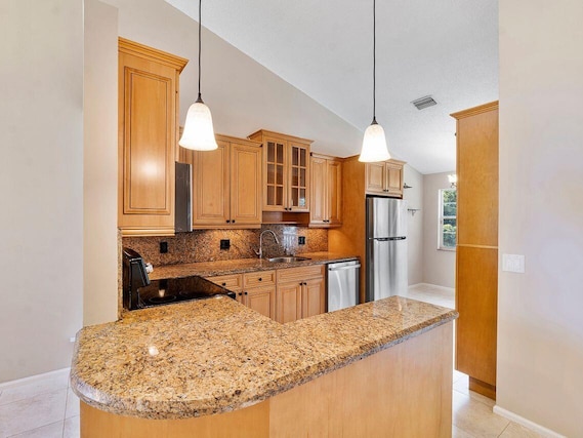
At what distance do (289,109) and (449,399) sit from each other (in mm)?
3650

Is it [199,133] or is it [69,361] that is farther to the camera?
[69,361]

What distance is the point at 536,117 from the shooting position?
191 centimetres

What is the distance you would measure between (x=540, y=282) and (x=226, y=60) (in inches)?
144

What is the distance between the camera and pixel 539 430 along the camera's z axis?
1.88 m

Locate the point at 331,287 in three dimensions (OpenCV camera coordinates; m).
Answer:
(0.50, 0.88, 3.65)

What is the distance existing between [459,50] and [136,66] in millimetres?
3017

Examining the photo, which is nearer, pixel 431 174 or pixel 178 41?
pixel 178 41

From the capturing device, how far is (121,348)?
0.87 meters

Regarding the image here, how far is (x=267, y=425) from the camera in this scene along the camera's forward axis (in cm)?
74

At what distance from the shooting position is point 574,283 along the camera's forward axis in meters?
1.76

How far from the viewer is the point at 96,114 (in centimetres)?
115

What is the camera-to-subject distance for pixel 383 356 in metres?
1.04

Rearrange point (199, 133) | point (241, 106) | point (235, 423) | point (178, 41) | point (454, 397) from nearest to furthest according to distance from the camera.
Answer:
point (235, 423) < point (199, 133) < point (454, 397) < point (178, 41) < point (241, 106)

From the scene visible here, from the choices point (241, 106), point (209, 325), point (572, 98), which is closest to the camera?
point (209, 325)

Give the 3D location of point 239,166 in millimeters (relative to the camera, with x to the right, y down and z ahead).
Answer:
(-614, -608, 3254)

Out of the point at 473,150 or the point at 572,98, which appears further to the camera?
the point at 473,150

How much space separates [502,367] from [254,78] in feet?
12.5

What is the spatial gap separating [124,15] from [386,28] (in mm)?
2583

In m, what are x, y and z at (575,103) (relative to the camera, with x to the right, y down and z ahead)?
(1.70, -0.69, 1.77)

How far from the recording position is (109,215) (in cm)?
117

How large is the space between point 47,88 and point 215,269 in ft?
7.20

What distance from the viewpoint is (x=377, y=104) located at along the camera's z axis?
4.02 metres
